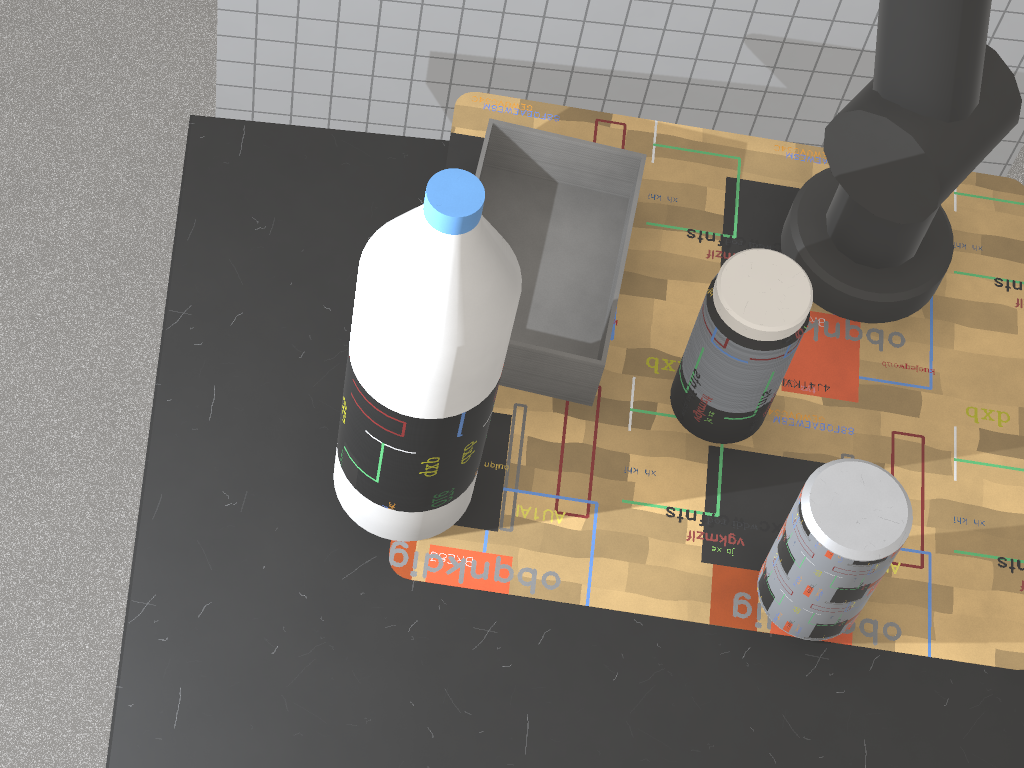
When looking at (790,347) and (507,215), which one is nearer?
(790,347)

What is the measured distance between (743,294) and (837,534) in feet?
0.510

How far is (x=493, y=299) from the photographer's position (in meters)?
1.158

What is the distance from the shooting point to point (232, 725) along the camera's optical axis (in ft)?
4.216

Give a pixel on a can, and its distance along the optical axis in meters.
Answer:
(834, 548), 1.257 meters

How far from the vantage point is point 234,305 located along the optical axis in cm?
142.8

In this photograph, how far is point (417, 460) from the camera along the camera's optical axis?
49.89 inches

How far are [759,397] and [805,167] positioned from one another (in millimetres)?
242

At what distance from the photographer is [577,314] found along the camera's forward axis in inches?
57.23

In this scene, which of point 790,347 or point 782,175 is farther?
point 782,175

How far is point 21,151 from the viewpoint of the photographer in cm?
259.9

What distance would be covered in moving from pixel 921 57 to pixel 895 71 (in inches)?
0.93

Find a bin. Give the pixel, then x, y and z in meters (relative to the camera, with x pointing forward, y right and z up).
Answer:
[560, 250], at (1.477, 0.032, 0.089)

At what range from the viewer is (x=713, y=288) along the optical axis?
132.4 cm

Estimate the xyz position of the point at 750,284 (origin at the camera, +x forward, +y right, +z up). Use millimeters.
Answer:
(1313, 142, 59)

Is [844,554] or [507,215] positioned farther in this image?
[507,215]

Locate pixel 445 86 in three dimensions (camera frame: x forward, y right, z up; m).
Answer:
(1.997, -0.060, 0.269)

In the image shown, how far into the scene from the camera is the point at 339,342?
4.672 ft

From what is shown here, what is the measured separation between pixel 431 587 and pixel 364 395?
0.541 ft
